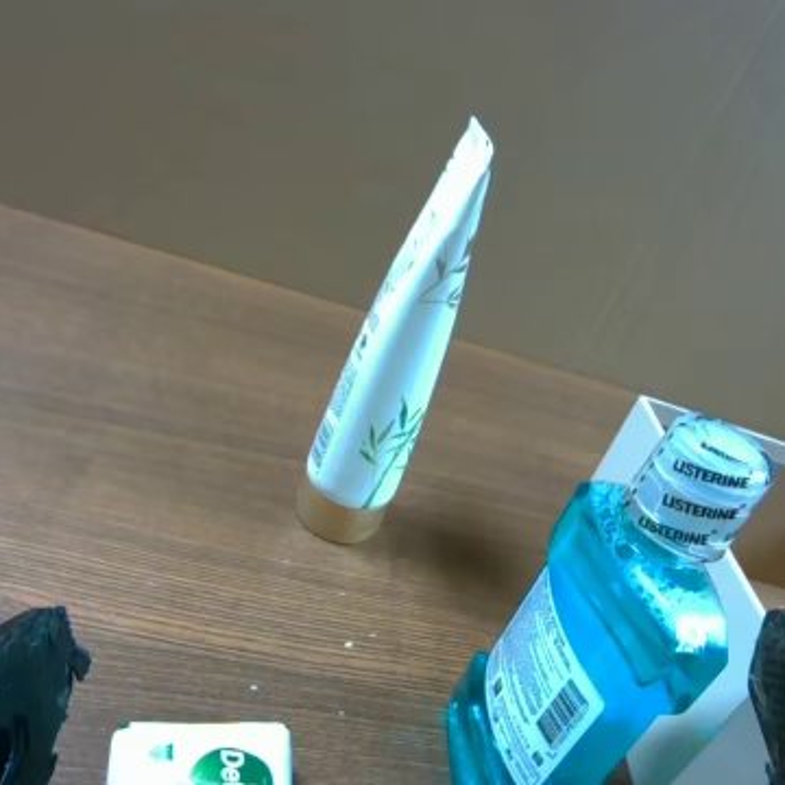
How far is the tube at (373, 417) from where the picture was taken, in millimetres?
Looks like 329 mm.
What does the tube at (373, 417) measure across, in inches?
I'd estimate 1.4 in.
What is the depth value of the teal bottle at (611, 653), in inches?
Around 8.1 in.
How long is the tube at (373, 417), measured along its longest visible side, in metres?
I'd guess 0.207 m.
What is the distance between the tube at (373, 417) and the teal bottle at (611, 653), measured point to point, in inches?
~6.3 in
